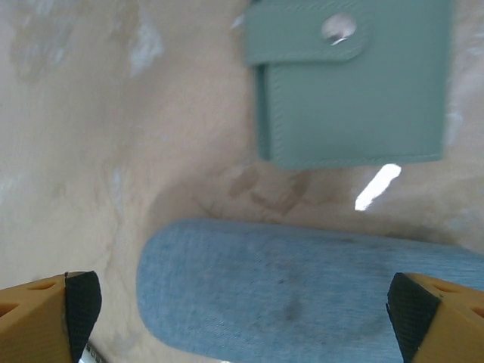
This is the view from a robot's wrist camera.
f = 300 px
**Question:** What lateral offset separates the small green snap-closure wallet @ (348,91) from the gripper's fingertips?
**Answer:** right: 4.1cm

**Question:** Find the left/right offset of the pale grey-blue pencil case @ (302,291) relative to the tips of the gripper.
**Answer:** right: 2.3cm

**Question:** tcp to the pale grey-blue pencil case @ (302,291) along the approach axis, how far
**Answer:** 1.8cm

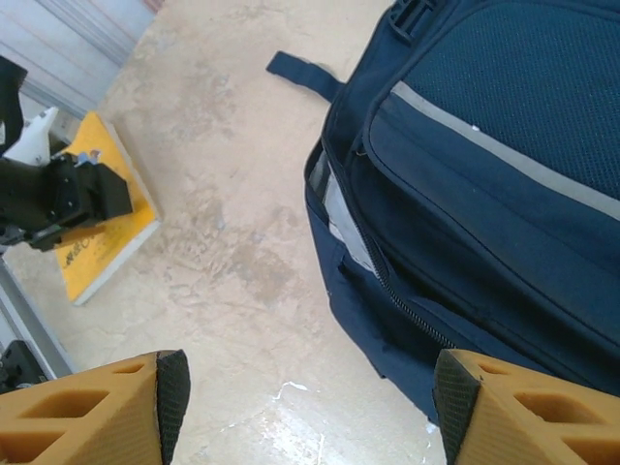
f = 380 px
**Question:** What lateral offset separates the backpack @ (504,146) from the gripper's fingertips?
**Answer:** right: 10.3cm

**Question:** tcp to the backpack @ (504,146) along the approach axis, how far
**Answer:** 13.6cm

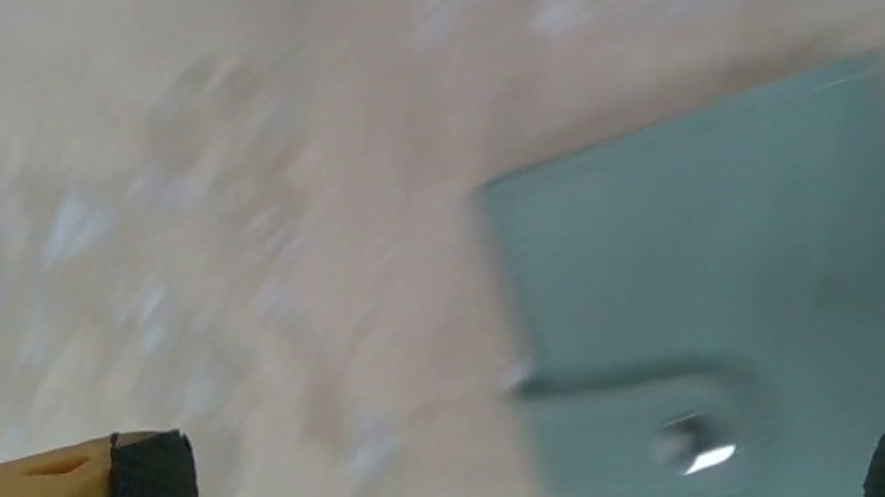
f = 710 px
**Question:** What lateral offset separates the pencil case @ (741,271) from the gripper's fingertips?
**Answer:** right: 3.7cm

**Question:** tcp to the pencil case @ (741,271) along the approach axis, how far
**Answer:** 4.1cm

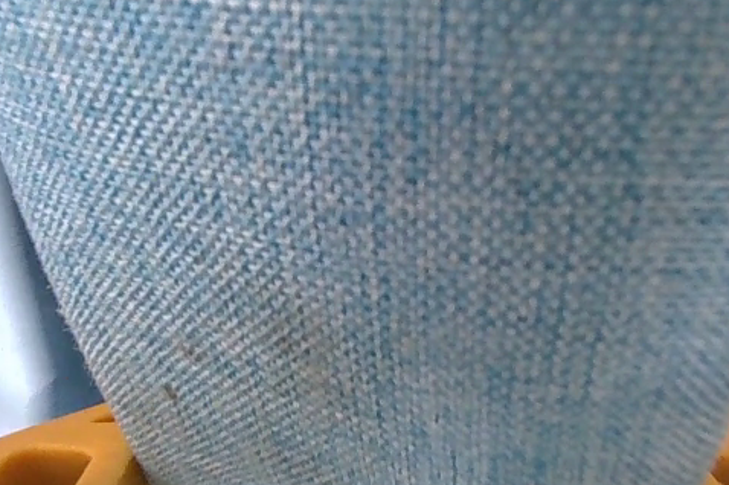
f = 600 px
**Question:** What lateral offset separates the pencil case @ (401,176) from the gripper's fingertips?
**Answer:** left: 0.1cm

